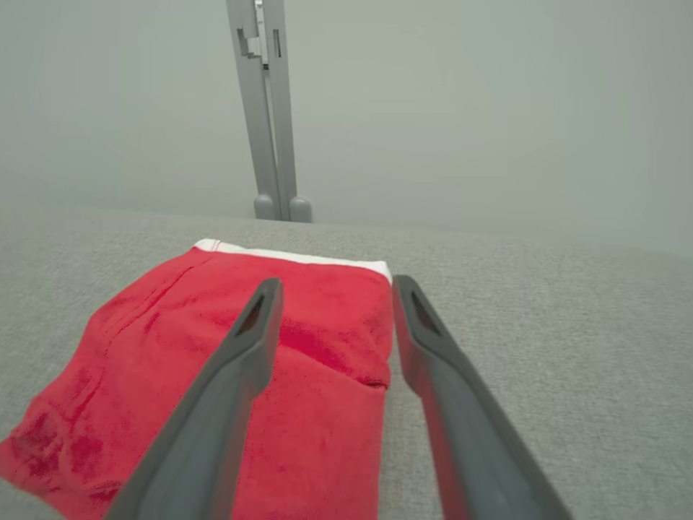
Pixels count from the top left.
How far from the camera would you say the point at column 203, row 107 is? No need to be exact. About 56 centimeters.
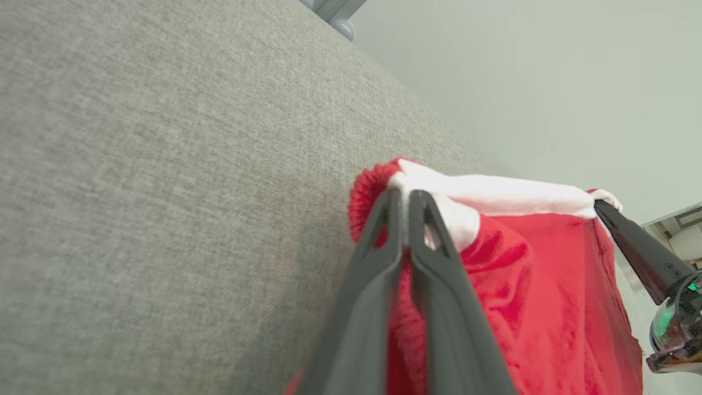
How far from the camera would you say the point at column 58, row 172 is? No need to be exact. About 9 centimeters.
